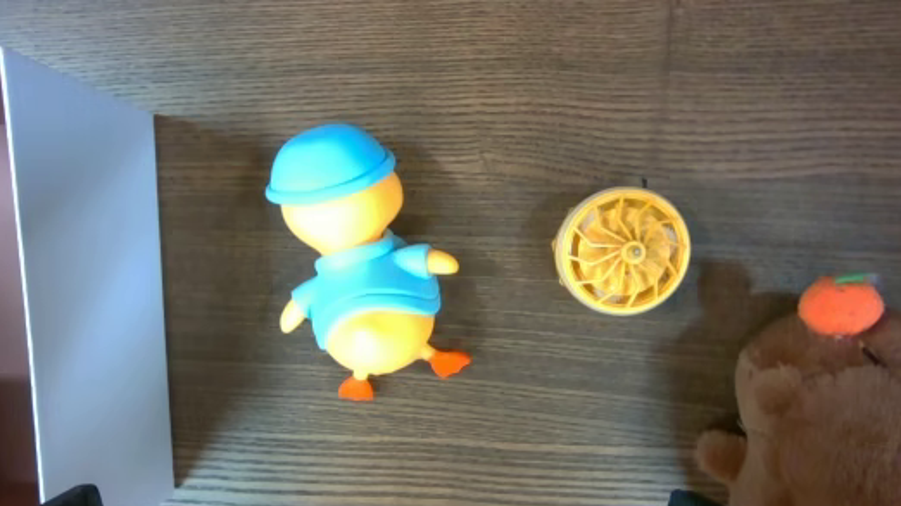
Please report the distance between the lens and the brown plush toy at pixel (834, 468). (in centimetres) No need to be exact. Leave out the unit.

18

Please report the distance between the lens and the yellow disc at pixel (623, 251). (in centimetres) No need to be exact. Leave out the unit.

22

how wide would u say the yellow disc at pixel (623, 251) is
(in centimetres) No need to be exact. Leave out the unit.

5

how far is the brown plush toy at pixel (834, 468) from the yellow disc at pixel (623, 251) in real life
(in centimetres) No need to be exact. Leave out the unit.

10

